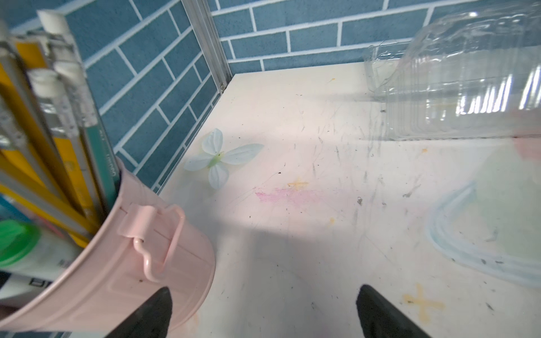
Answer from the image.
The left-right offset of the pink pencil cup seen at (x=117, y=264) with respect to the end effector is 7.3 cm to the left.
